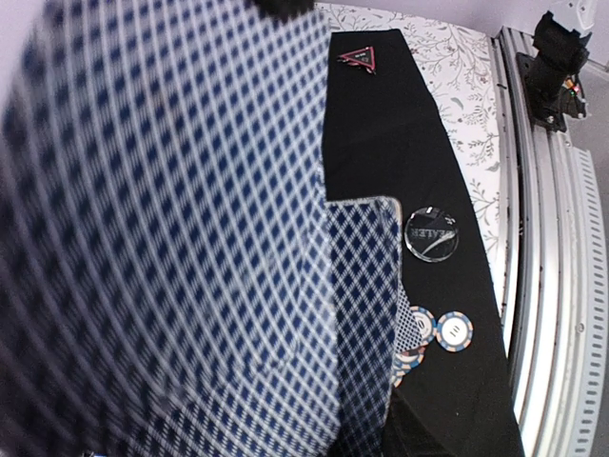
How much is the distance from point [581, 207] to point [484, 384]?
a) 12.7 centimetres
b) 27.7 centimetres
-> b
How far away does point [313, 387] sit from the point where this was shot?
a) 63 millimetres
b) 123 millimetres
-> a
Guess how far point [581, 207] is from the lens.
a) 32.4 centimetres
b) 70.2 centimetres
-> a
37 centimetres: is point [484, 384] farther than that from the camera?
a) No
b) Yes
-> a
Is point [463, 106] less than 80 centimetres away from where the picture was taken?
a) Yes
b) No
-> a
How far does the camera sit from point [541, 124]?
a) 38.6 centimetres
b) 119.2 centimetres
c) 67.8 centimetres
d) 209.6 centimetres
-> a
